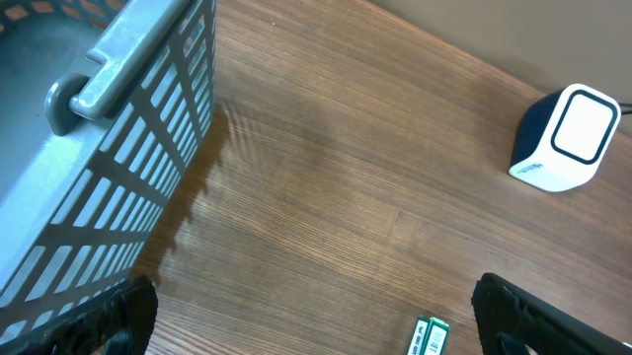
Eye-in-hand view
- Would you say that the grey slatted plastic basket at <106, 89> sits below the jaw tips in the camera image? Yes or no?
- No
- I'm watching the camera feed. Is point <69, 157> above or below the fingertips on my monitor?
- Above
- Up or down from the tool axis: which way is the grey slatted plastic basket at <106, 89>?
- Up
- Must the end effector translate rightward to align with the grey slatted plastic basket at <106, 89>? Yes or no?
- No
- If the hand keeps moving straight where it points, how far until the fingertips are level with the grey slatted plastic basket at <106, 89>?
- 3.6 cm
